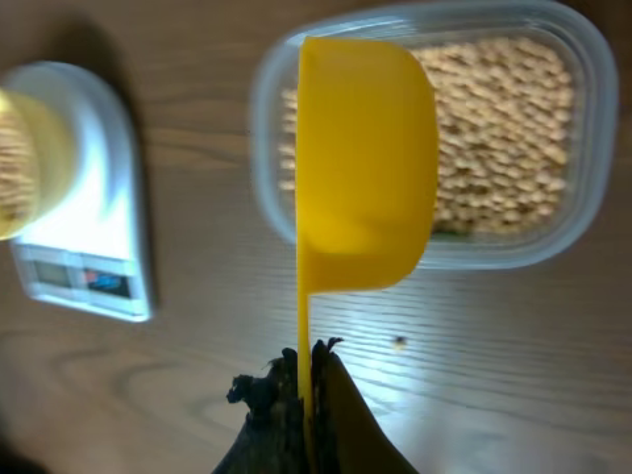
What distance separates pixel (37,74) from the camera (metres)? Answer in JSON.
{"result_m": 0.319}
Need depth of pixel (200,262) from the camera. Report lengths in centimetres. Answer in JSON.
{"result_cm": 35.1}
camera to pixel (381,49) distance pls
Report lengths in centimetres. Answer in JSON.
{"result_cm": 9.2}
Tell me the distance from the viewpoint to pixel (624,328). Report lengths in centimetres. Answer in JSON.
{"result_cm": 25.1}
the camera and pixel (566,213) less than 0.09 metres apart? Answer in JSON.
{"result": false}
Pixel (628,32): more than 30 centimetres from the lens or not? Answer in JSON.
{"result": false}
